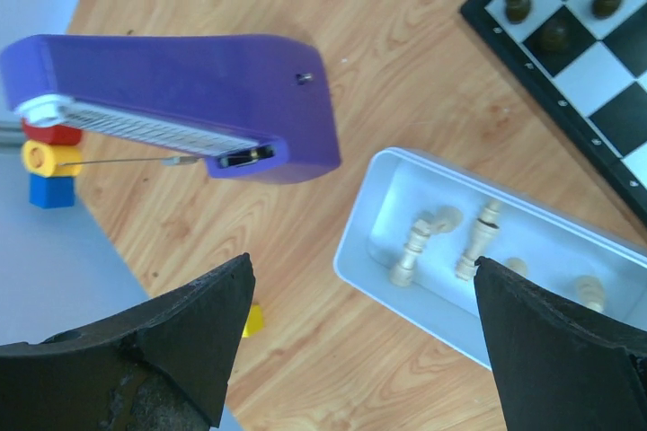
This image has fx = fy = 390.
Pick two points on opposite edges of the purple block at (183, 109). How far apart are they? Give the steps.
Physical span ≈ 20.1 cm
Endpoints: (10, 109), (332, 109)
Span in pixels = 332 - 10 = 322 px
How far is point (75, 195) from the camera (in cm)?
49.9
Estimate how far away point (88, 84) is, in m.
0.173
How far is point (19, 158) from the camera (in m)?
0.514
